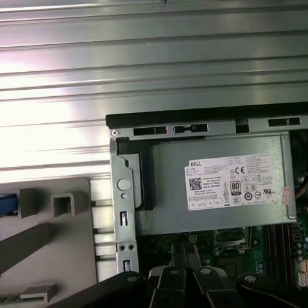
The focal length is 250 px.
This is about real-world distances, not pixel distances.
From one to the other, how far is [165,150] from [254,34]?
28.5cm

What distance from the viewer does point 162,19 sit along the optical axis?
0.39 m

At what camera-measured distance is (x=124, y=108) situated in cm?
38.1

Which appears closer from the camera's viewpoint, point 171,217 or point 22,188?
point 171,217

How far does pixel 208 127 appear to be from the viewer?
0.681 feet

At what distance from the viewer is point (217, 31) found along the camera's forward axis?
0.38 meters

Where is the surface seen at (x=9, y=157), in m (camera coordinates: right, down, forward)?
(-0.213, 0.005, 0.382)

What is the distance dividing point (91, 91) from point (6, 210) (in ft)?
0.65

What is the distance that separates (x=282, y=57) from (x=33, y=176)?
41.6cm

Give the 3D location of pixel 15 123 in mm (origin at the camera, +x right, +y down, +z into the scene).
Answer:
(-205, -45, 385)

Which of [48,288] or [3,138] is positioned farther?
[3,138]

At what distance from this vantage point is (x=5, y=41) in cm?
39.2

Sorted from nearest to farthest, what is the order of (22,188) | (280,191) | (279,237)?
1. (280,191)
2. (279,237)
3. (22,188)

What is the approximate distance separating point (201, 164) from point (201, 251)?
7.32 inches

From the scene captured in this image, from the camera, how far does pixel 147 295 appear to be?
0.10 metres

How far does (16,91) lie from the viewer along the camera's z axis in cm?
38.7

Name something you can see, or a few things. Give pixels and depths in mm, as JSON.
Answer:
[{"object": "grey holder", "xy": [38, 240], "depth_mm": 339}]

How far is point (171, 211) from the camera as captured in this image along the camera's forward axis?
0.21 metres
